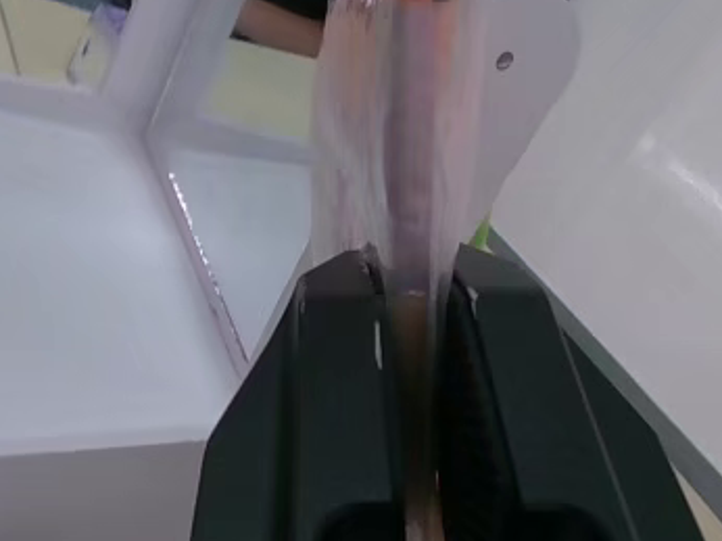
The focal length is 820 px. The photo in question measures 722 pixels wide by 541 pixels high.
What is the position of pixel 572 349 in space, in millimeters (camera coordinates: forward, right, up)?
(73, 18, -7)

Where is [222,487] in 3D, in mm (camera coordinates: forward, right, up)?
(65, -11, -17)

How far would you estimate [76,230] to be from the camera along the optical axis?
248 millimetres

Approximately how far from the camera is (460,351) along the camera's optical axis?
0.240 ft

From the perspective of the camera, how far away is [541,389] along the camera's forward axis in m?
0.067

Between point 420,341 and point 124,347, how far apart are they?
153 mm

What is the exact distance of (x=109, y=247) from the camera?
0.814ft

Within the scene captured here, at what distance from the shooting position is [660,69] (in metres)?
0.830

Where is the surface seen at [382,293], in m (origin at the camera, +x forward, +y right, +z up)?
(0.081, 0.002, -0.002)

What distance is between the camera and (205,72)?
11.49 inches

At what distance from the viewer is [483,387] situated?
0.067 metres

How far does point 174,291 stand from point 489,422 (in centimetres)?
19.0

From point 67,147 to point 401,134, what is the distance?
8.98 inches

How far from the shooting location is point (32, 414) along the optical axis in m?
0.184

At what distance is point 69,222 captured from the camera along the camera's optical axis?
24.9 centimetres
